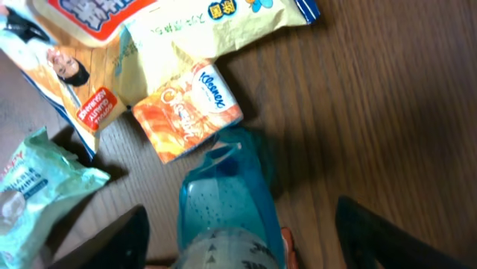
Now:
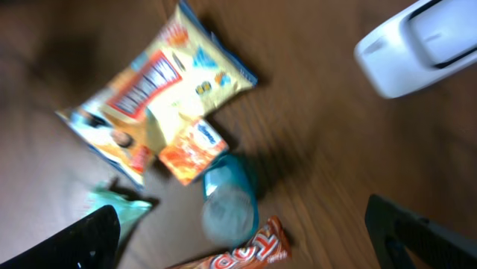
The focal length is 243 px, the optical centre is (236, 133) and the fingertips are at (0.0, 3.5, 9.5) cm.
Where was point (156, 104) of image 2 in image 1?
[138, 22]
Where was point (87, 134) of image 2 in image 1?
[11, 49]
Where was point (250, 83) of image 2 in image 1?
[303, 19]
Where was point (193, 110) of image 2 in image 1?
[199, 45]
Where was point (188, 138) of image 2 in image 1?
[183, 91]
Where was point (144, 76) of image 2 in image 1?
out of view
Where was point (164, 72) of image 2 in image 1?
out of view
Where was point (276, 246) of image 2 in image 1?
out of view
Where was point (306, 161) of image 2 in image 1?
[354, 163]
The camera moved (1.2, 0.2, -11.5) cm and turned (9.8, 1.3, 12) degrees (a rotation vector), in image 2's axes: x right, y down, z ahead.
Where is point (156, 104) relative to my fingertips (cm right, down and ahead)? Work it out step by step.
Same point in image 1: (138, 22)
Lens distortion: small
Without the rotation = (138, 22) rotated by (-9.8, -1.3, -12) degrees = (121, 90)
Shift in x = 121 - 156 = -35 px
Pixels from centre = 121 - 236 = -115 px
Depth = (focal length * move right - pixels from centre * move ahead) / shift = (243 * 1.2 - (-115) * (-11.5)) / (-35) = (291.6 - 1322.5) / (-35) = -1030.9 / (-35) = 29.5 cm
Right of the camera = (x - centre x) * depth / focal length = (156 - 236) * 29.5 / 243 = -9.7 cm
Down from the camera = (y - centre y) * depth / focal length = (104 - 133) * 29.5 / 243 = -3.5 cm
From the fingertips = (right, down, depth) - fingertips = (-9.7, -3.5, 29.5) - (0.0, 3.5, 9.5) = (-9.7, -7.0, 20.0) cm
Is that point where the fingertips would close? no
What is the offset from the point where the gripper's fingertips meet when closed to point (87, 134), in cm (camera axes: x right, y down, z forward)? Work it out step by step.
Same point in image 1: (11, 49)
Lens distortion: small
Without the rotation = (11, 49) rotated by (-9.8, -1.3, -12) degrees = (-1, 140)
Shift in x = -1 - 87 = -88 px
Pixels from centre = -1 - 236 = -237 px
Depth = (focal length * move right - pixels from centre * move ahead) / shift = (243 * 1.2 - (-237) * (-11.5)) / (-88) = (291.6 - 2725.5) / (-88) = -2433.9 / (-88) = 27.7 cm
Right of the camera: about -17.2 cm
Down from the camera: about 0.2 cm
From the fingertips = (right, down, depth) - fingertips = (-17.2, 0.2, 27.7) - (0.0, 3.5, 9.5) = (-17.2, -3.3, 18.2) cm
Is that point where the fingertips would close? no
